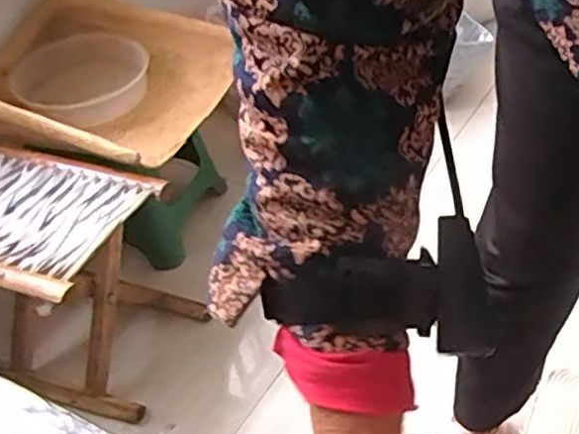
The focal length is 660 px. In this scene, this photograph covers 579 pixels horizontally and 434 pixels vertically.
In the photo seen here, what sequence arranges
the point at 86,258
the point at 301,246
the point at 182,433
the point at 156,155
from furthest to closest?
the point at 156,155
the point at 182,433
the point at 86,258
the point at 301,246

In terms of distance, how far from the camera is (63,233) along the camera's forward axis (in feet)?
3.290

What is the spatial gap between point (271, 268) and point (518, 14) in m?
0.354

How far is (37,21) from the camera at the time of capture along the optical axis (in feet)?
4.555

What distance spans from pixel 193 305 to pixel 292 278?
1.001 metres

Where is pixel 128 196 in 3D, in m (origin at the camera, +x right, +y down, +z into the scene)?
(-0.232, -0.025, 1.042)

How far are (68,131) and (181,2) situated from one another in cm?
74.4

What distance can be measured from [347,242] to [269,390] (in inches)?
33.29

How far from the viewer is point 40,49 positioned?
4.432 ft

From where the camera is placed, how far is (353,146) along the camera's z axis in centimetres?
29.7

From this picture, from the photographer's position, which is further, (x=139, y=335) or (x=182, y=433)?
(x=139, y=335)

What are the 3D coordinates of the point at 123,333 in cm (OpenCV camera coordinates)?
(-29.0, 21.0, 122.0)

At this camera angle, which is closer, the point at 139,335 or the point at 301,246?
the point at 301,246

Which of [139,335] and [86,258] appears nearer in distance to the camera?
[86,258]

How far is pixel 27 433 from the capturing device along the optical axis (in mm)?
542

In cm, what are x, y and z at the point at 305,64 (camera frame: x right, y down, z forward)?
(0.8, -6.3, 29.0)

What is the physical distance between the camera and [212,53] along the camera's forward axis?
138.3 centimetres

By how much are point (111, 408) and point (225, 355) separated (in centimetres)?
20.2

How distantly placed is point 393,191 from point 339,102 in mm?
48

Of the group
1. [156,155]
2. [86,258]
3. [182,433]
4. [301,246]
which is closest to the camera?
[301,246]

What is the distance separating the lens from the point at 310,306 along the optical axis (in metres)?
0.316

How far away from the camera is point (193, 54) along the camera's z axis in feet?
4.521

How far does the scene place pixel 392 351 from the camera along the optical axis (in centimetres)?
30.3
